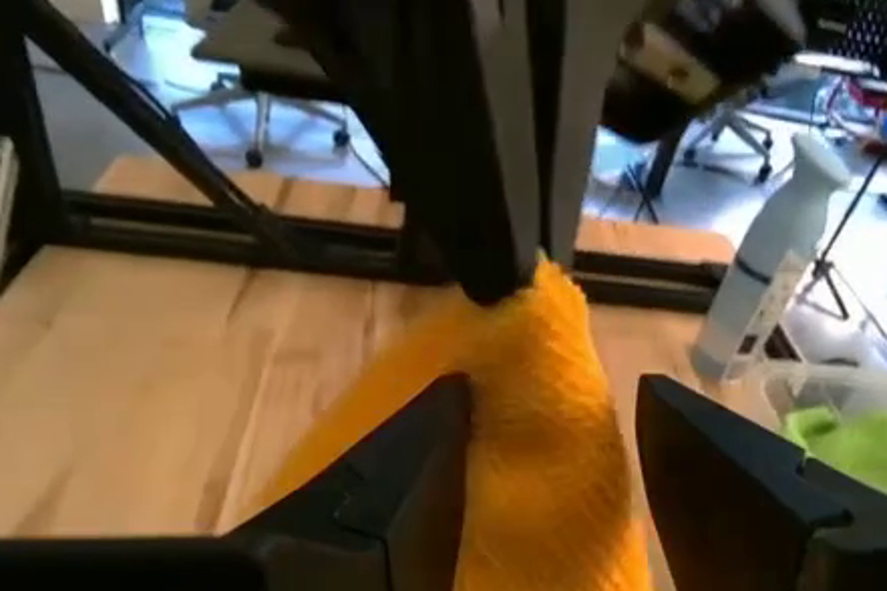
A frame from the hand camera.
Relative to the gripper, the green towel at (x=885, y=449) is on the right.
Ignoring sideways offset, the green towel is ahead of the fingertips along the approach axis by 0.244 metres.
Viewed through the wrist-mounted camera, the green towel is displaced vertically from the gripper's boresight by 0.176 metres down.
